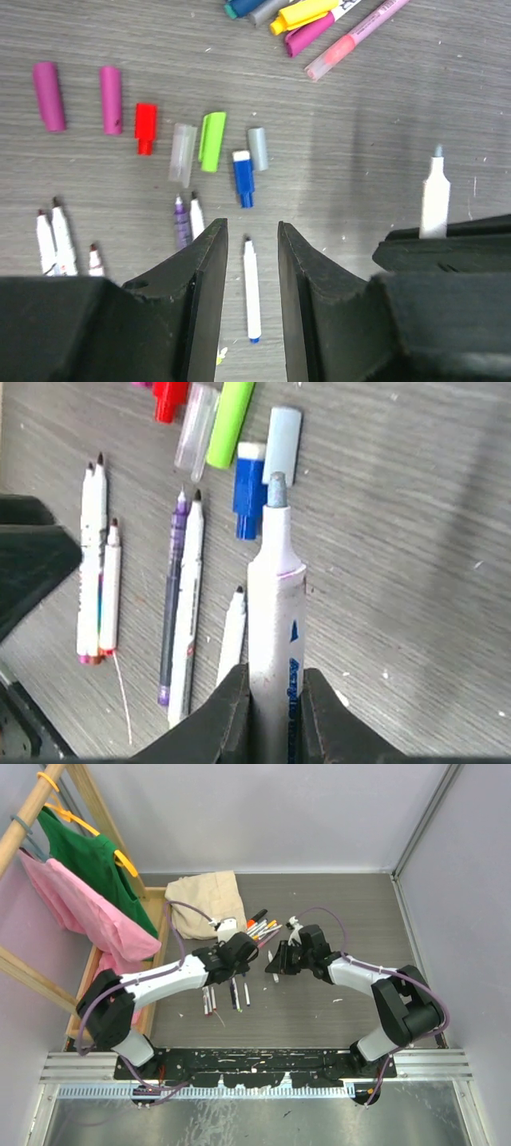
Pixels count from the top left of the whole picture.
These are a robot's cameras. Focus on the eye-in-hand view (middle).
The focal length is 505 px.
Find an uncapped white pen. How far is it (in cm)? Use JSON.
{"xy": [271, 636], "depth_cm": 10.7}
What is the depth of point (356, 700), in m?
0.207
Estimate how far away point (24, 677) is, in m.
0.436
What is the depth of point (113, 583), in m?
0.307
